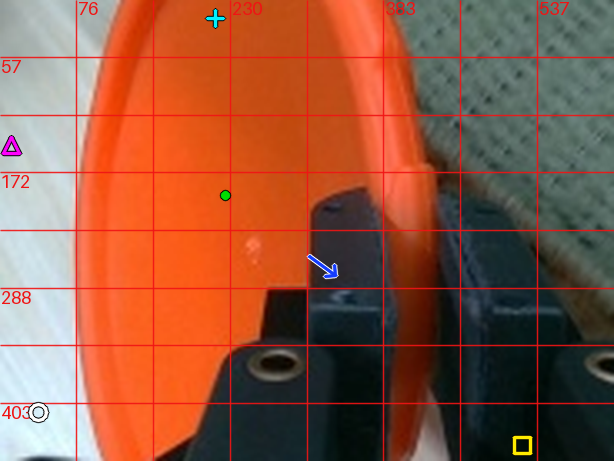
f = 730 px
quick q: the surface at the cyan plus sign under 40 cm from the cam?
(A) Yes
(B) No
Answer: A
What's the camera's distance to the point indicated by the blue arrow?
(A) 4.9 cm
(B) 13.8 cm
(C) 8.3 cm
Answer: C
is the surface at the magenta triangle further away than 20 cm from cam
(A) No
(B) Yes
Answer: B
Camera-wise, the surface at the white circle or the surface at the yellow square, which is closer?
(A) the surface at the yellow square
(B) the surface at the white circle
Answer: A
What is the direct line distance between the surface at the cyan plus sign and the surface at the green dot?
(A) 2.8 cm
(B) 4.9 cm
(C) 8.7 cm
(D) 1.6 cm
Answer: B
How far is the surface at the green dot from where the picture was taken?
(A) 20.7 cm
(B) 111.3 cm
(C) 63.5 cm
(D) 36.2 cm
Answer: A
